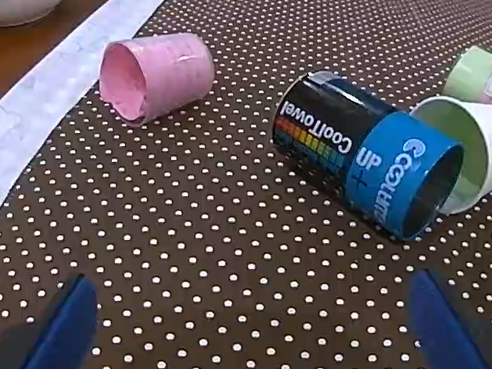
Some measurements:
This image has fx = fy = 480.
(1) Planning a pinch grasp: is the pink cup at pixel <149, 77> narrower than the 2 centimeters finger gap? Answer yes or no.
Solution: no
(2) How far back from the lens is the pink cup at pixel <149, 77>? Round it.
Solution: I'd estimate 33 centimeters.
